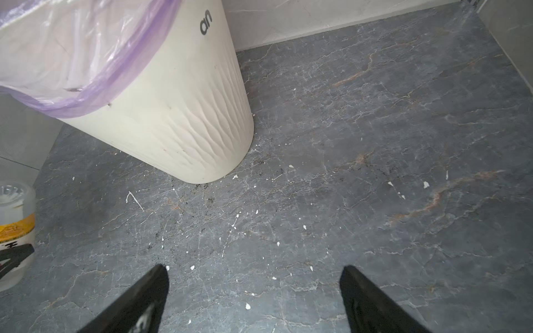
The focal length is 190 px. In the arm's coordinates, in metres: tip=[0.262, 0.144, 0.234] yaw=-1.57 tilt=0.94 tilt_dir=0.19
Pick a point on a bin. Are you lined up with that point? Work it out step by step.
Bin: at (173, 115)
Going straight down, the gripper lands at: (288, 265)
Error right in the picture ≈ -0.100 m
Error up in the picture ≈ 0.143 m
Picture right, in the arm's axes = (cos(yaw), sin(yaw)) = (cos(-1.57), sin(-1.57)) = (0.001, -1.000)
Picture up, in the arm's axes = (-sin(yaw), cos(yaw)) = (1.000, 0.001)
Move = error right × picture right + error up × picture up = -0.100 × (0.001, -1.000) + 0.143 × (1.000, 0.001) = (0.143, 0.100) m
Goal = tip + move = (0.262, 0.144) + (0.143, 0.100) = (0.405, 0.244) m
Length of the move = √(0.143² + 0.100²) = 0.174 m
Lined up (within 0.02 m)? 0.174 ≥ 0.02, so no
